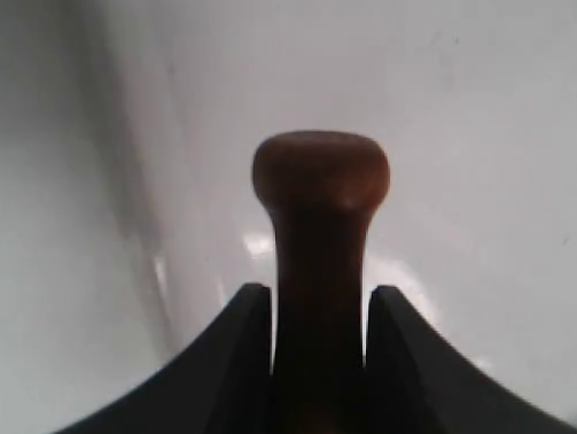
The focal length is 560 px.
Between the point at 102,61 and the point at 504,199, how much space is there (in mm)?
162

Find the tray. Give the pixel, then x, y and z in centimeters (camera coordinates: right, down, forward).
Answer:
(462,95), at (6.7, -4.7, 21.5)

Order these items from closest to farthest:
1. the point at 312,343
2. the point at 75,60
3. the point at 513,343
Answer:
the point at 312,343 < the point at 75,60 < the point at 513,343

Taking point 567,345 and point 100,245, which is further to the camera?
point 567,345

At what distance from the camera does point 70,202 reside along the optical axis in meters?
0.182

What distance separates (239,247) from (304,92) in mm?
59

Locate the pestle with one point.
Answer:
(319, 209)

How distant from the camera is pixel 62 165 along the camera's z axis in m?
0.179

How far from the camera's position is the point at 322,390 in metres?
0.111

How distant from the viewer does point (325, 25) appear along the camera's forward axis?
193mm

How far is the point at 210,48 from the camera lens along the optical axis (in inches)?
7.24

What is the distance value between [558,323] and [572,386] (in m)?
0.036

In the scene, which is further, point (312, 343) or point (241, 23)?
point (241, 23)

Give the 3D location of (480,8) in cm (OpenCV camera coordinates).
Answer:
(7.2, -7.8, 20.9)

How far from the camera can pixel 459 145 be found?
0.219 m

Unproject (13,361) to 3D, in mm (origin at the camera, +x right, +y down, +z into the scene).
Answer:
(-87, 46, 187)

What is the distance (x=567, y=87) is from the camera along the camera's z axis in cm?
22.8

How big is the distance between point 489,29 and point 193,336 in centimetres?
15.9

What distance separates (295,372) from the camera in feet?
0.370
